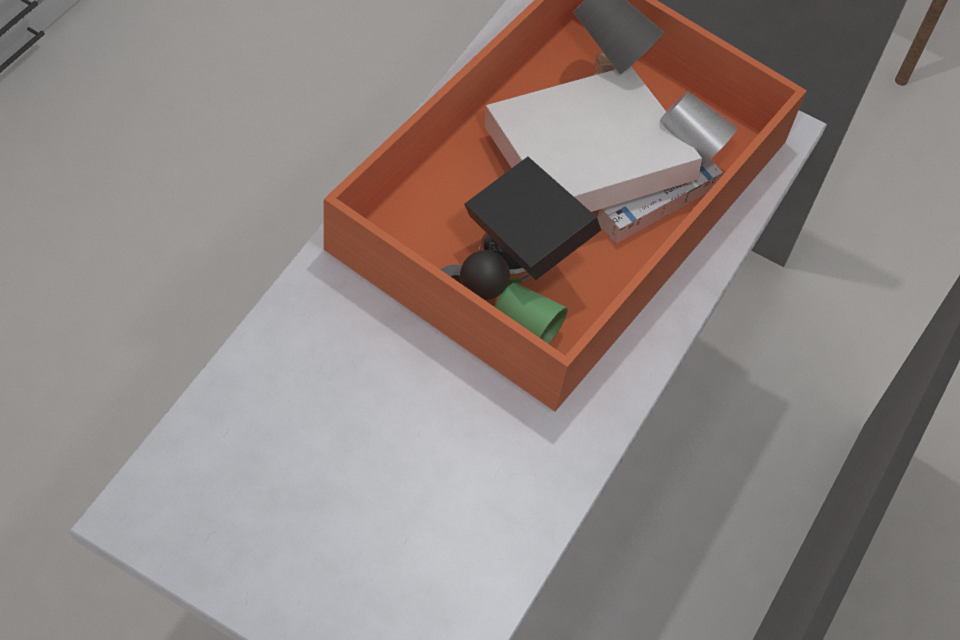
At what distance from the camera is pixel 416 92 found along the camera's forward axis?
3214 millimetres

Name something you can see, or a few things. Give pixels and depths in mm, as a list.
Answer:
- cup (532, 311): 2031 mm

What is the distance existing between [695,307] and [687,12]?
29.63 inches

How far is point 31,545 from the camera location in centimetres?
261.5

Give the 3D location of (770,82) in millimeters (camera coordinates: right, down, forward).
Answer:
(422, -345, 2233)

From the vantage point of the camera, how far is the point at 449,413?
6.637 feet

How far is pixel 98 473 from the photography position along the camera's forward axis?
8.845 ft

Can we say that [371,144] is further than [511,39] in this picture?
Yes

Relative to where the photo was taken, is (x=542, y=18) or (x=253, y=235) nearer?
(x=542, y=18)

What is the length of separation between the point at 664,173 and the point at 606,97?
0.541 ft

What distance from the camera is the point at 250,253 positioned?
2.966 m

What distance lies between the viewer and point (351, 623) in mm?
1859

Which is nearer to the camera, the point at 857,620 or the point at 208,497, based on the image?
the point at 208,497

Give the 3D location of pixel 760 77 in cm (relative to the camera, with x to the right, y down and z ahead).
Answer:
(40.9, -35.3, 223.9)

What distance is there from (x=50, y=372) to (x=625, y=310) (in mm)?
1237

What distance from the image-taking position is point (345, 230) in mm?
2062

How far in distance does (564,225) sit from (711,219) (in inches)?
10.54

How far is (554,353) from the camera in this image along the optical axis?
1944mm
